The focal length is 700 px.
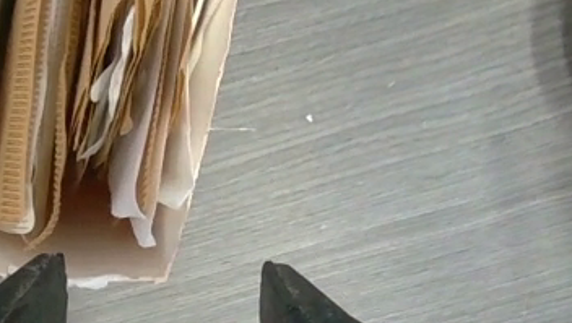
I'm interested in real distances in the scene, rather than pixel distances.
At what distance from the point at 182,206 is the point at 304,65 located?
13.7 centimetres

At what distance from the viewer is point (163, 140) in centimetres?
16.3

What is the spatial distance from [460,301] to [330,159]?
9.0 centimetres

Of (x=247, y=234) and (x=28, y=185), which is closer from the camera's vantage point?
(x=28, y=185)

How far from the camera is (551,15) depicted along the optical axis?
315mm

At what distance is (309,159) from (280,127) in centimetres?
1.9

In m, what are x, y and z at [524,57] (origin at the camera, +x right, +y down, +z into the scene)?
(0.098, -0.043, 0.316)

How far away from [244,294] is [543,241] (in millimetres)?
135

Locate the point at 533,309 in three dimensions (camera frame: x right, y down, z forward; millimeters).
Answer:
(111, 68, 339)

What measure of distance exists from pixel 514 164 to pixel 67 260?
21.6cm

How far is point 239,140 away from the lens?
0.986 feet

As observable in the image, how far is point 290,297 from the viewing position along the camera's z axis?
117mm

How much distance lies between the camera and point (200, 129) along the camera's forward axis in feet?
0.551

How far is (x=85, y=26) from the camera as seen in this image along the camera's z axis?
17.0 centimetres

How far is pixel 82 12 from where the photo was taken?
170 millimetres

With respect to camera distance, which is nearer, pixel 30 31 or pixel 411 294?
pixel 30 31

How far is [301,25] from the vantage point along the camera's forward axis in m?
0.296

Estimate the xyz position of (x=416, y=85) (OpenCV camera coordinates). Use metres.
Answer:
(0.053, -0.032, 0.310)

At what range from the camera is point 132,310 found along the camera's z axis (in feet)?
1.002

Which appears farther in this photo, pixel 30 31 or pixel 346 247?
pixel 346 247

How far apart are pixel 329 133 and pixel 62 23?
15.7 cm
